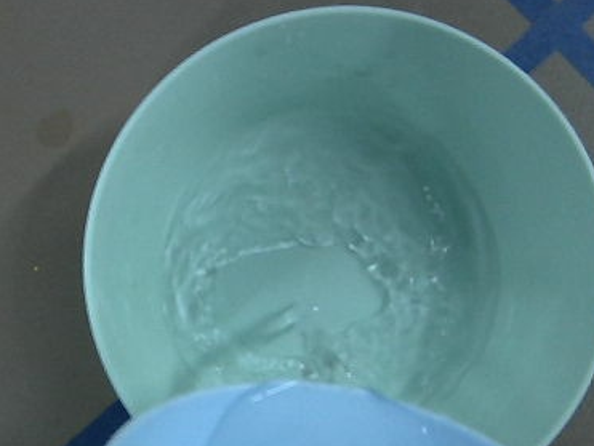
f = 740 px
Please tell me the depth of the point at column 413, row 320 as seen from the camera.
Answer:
209 millimetres
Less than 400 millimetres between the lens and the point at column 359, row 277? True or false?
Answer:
true
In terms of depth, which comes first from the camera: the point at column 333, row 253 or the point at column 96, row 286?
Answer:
the point at column 96, row 286
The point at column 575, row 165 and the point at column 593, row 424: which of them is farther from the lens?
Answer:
the point at column 593, row 424
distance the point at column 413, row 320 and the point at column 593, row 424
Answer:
59 millimetres
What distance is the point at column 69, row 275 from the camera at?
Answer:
210 millimetres
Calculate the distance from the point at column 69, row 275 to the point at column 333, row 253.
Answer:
77 millimetres
